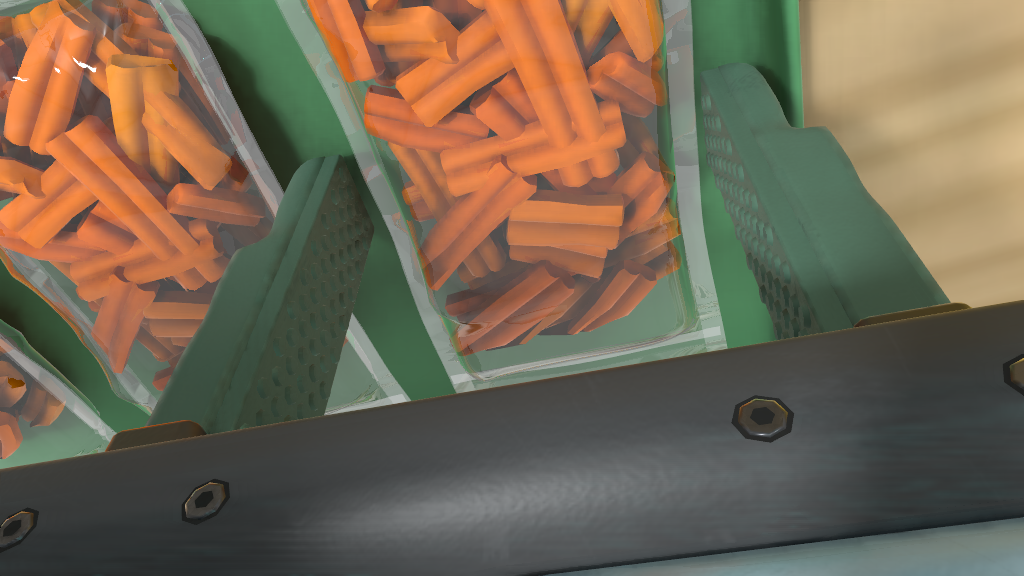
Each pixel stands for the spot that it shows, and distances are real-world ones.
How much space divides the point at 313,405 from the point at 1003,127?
15.7cm

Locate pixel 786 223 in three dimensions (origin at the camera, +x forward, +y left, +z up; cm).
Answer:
(9.7, -3.7, 0.9)

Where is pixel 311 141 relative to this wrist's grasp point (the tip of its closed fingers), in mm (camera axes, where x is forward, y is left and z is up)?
(8, 47, 5)

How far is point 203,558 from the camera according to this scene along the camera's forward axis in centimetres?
6.2

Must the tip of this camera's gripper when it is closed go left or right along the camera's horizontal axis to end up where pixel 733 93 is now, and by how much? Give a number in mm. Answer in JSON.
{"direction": "right", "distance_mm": 36}

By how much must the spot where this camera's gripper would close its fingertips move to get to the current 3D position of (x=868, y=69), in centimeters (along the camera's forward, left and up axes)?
(0.1, -7.2, 1.8)

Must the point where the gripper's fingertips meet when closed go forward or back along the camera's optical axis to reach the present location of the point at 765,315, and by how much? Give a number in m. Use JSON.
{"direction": "forward", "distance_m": 0.040}

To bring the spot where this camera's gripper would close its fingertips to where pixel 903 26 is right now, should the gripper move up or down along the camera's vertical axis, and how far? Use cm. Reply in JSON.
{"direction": "up", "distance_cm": 2.5}

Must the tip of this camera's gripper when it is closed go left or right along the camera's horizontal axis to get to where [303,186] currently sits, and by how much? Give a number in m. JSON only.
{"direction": "left", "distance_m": 0.043}

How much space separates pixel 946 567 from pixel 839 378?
0.02 m

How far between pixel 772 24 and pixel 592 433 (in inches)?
4.24

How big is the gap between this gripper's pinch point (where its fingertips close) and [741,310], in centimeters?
7.7

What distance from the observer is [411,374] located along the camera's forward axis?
0.674 feet

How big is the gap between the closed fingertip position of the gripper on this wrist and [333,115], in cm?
4.2

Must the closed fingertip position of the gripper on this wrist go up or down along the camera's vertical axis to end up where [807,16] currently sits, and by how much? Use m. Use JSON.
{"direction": "up", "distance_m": 0.027}

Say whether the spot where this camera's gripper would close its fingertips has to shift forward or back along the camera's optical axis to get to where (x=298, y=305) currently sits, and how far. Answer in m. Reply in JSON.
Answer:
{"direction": "back", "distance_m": 0.034}

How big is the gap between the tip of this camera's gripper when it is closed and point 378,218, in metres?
0.04

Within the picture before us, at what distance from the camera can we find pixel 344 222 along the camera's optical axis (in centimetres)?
14.5

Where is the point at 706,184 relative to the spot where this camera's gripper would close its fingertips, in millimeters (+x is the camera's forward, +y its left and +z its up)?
(15, -42, -4)

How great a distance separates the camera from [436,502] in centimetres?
6.1
